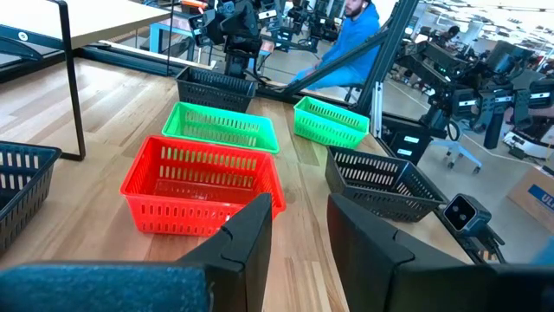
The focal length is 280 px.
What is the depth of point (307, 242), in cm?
33.4
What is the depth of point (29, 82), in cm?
49.4
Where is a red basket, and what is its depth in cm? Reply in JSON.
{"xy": [193, 181], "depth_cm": 36.9}
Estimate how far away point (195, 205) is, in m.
0.262
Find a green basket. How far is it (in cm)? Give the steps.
Pixel: (327, 124)
Edges: (295, 113), (363, 137)
Span in pixels = √((363 - 295)² + (137 - 113)²) = 72 px
True span ≈ 14.3 cm
Depth = focal length × true span / span in pixels = 280 × 14.3 / 72 = 55.6 cm
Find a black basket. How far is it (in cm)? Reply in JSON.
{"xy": [383, 183], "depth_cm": 49.0}
